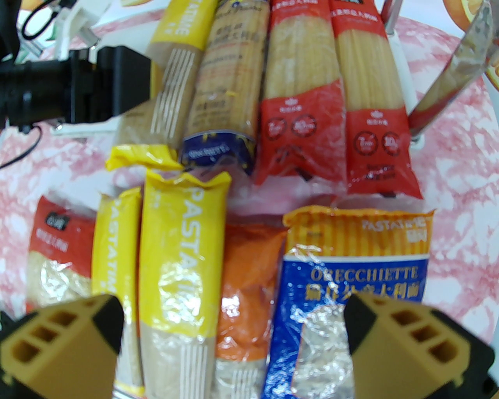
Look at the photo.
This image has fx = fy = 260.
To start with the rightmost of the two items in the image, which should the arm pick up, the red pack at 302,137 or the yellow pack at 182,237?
The red pack.
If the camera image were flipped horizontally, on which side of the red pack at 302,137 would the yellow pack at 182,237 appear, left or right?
Right.
